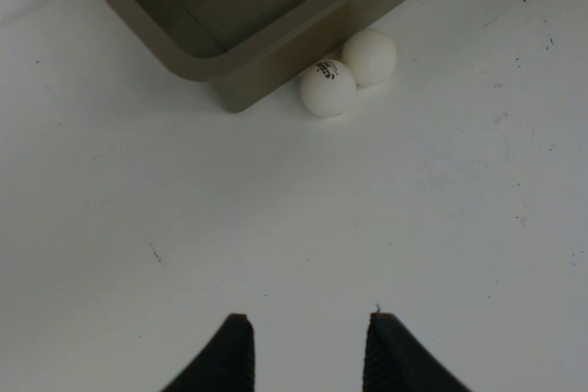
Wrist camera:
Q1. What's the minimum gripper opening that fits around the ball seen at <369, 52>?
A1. 3.6 cm

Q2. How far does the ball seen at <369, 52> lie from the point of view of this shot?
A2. 38.1 cm

